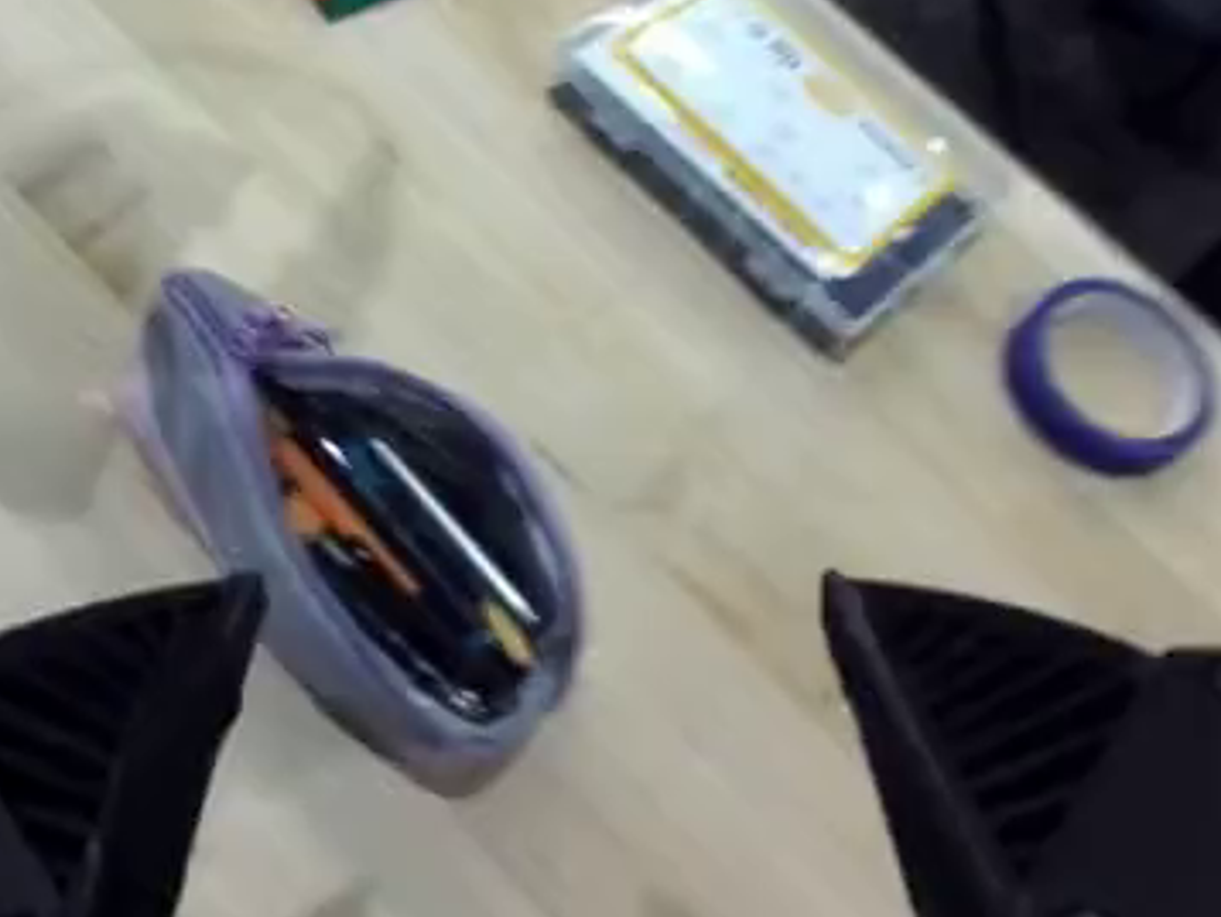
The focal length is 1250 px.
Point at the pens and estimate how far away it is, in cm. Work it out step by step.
Pixel: (391, 535)
Edge pixels: (260, 375), (503, 689)
Size in pixels = sqrt((503 - 260)^2 + (689 - 375)^2) = 397 px
Physical size ≈ 14.6 cm
Distance = focal length * physical size / size in pixels = 1250 * 14.6 / 397 = 46.0 cm
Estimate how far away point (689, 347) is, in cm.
57.7
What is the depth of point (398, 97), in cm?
60.5
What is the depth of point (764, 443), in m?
0.564
